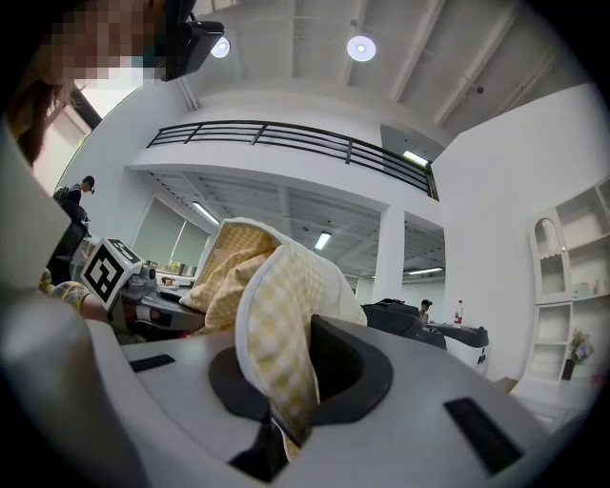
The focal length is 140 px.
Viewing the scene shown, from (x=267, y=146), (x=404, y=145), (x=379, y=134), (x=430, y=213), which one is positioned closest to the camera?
(x=430, y=213)

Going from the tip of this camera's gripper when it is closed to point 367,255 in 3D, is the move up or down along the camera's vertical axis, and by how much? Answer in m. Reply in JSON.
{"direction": "down", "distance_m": 0.295}

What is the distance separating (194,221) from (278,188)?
16.165ft

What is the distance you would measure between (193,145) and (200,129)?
33.00 inches

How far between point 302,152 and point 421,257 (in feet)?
12.922

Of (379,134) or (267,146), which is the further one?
(379,134)

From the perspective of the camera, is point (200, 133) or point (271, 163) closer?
point (271, 163)

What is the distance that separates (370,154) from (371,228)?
1.420 m

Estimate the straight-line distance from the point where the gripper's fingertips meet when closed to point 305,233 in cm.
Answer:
396.1

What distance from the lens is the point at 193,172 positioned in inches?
88.54

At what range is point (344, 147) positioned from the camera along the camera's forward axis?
2.140 m

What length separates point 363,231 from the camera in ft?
9.893

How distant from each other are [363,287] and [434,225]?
495.3 cm

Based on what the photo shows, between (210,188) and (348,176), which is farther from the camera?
(210,188)

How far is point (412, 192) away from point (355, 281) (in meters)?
5.049

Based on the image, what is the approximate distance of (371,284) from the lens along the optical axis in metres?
6.086

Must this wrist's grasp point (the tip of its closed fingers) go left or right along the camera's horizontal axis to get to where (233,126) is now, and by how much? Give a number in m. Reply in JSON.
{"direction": "left", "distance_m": 1.410}

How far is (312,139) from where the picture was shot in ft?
7.020

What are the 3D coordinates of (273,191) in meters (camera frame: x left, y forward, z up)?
(0.576, 2.458, 0.965)

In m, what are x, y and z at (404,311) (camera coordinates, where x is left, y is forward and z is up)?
(-0.573, 0.691, -0.383)

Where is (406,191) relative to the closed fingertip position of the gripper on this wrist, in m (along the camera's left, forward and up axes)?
(-1.450, 1.630, 0.820)

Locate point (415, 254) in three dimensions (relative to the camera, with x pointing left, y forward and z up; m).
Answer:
(-2.909, 3.273, -0.242)

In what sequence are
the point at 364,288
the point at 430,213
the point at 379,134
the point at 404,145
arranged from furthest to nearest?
the point at 364,288 > the point at 404,145 > the point at 379,134 > the point at 430,213

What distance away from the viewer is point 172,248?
437.0 cm

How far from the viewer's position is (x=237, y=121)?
2.171 metres

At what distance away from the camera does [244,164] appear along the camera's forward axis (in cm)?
168.7

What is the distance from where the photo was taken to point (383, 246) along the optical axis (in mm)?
1587
